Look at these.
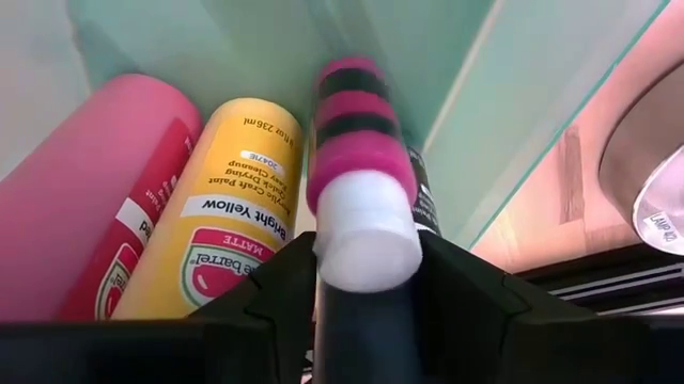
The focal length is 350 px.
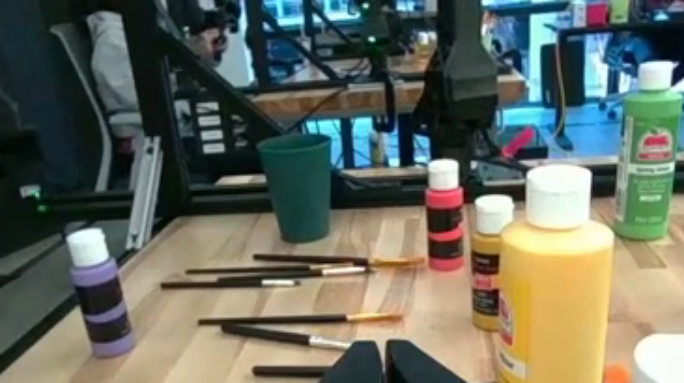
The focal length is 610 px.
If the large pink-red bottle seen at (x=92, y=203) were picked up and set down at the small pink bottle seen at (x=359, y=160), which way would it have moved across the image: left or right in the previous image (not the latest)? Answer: right
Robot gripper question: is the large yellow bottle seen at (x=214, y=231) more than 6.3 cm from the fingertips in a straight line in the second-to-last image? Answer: No
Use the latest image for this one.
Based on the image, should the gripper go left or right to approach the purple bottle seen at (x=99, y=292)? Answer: left
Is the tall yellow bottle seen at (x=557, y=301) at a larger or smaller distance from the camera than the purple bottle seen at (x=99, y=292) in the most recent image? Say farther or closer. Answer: closer
